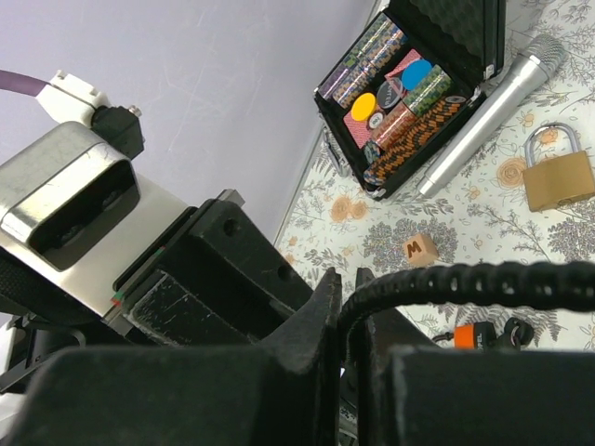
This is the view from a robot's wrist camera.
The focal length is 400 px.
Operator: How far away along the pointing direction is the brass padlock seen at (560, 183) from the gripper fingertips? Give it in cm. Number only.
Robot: 22.6
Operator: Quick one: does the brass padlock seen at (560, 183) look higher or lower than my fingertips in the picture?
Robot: higher
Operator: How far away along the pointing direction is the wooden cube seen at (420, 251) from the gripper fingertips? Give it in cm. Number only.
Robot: 21.5
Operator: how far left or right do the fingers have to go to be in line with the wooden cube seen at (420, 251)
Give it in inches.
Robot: 3.4 to the right
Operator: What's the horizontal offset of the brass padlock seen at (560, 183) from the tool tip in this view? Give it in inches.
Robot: 8.7 to the right
